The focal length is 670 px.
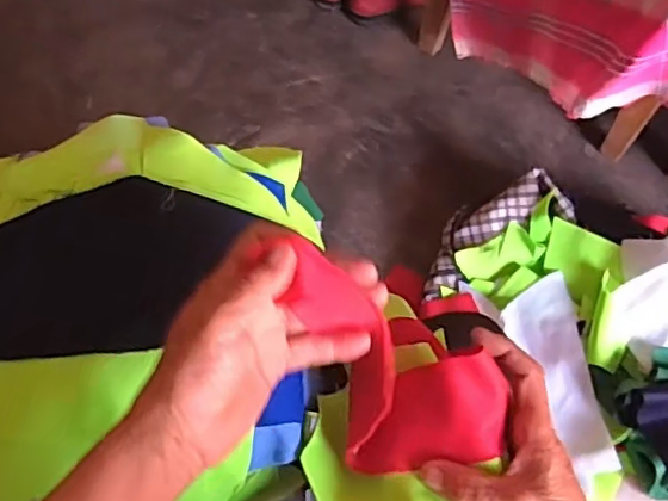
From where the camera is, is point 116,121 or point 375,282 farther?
point 116,121

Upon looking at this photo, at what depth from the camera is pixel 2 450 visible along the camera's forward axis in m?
0.439

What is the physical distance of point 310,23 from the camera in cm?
114.4

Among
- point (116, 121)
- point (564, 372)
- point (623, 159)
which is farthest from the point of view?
point (623, 159)

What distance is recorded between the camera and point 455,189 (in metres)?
1.024

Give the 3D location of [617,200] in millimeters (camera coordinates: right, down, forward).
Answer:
(414, -79, 1012)

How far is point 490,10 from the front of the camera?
38.37 inches

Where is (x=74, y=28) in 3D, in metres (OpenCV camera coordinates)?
(-0.468, -0.401, 1.140)

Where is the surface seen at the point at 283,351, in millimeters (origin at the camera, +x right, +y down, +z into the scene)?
(-30, 56, 397)

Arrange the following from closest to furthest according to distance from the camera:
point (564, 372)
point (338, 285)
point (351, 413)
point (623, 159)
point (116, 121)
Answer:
point (338, 285)
point (351, 413)
point (116, 121)
point (564, 372)
point (623, 159)

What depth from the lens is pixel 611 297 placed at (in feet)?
2.859

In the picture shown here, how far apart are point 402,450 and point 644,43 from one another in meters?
0.556

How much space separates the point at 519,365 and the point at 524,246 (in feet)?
1.671

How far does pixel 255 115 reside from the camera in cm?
110.8

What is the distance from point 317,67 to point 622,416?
687 millimetres

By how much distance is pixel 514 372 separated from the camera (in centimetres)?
44.4

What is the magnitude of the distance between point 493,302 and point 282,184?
45.2cm

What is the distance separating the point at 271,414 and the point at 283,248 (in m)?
0.154

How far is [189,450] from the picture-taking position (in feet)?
1.107

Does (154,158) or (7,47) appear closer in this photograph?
(154,158)

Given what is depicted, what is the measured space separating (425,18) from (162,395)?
936 millimetres

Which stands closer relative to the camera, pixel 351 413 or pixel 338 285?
pixel 338 285

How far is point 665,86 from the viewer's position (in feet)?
2.652
